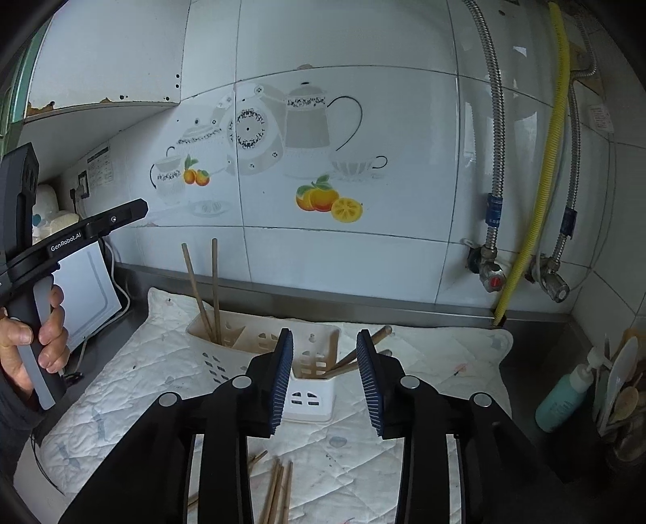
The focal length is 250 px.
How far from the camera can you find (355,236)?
36.8cm

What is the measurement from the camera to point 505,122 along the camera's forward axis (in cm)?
22.5

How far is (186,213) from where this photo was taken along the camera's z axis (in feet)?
1.390

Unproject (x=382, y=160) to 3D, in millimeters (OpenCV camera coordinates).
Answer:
(81, -155, 306)

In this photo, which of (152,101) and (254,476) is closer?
(254,476)

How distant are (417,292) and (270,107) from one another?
1.212ft

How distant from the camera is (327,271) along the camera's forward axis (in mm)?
408

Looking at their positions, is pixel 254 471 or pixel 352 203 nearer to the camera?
pixel 254 471

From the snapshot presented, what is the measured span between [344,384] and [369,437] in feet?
0.346

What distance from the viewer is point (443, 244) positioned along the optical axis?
1.106ft

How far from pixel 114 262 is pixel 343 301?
2.235ft

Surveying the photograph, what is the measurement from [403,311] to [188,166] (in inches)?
17.86

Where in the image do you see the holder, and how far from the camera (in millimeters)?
[311,396], 284 millimeters

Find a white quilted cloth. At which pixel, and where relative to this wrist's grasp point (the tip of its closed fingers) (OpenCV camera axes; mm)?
(424,362), offset (178, 119, 261)

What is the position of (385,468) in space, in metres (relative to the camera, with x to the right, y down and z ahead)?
(0.082, 0.252, 0.242)

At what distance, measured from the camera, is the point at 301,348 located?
315 mm

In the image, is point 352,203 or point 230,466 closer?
point 230,466

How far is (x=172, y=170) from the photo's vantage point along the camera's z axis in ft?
1.263

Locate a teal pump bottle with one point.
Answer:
[565, 395]

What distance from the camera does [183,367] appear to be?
1.283 ft
